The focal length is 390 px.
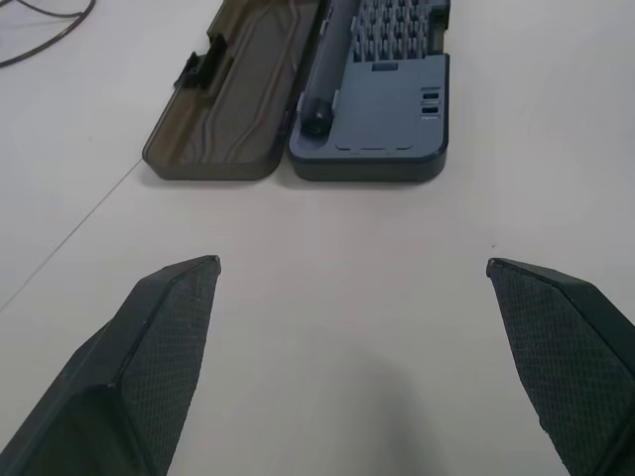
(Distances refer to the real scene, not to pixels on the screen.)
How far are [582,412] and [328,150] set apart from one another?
0.151 meters

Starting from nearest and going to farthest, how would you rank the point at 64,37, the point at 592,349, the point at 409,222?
the point at 592,349
the point at 409,222
the point at 64,37

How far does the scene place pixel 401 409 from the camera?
13.0 cm

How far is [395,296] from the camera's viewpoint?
157mm

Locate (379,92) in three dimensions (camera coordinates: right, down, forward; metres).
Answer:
(0.033, -0.077, 0.205)

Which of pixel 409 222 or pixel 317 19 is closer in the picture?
pixel 409 222

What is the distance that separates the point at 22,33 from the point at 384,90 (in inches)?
15.87

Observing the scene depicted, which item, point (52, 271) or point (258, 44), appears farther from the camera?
point (258, 44)

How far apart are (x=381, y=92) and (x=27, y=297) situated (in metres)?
0.215

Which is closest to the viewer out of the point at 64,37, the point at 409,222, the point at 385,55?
the point at 409,222

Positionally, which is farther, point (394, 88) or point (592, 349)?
point (394, 88)

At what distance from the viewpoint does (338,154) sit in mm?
190

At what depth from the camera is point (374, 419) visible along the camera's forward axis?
5.16 inches

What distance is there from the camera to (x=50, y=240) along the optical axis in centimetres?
22.3

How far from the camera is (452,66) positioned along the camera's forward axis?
224mm

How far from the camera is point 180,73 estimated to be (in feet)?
0.920

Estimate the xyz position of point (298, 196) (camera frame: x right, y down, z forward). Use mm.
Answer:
(-10, -22, 200)

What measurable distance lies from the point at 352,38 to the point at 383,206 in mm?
115

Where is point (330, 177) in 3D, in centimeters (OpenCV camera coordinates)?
(0.7, -3.2, 19.8)

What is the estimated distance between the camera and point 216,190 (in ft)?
0.707

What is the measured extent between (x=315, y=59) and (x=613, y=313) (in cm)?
20.4

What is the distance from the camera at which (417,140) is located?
0.183m

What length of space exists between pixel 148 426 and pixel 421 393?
94 mm
